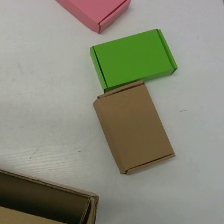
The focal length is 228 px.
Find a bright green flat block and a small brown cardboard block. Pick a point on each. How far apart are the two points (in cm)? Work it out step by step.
Bright green flat block: at (132, 57), depth ≈ 37.2 cm
Small brown cardboard block: at (133, 127), depth ≈ 34.8 cm
Difference across the image ≈ 11.7 cm
Depth difference = 37.2 - 34.8 = 2.4 cm
Straight-line distance = sqrt(difference across the image^2 + depth difference^2) = sqrt(11.7^2 + 2.4^2) = 11.9 cm
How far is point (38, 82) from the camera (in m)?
0.39
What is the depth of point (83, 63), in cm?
39.5
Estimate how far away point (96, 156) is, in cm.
36.6
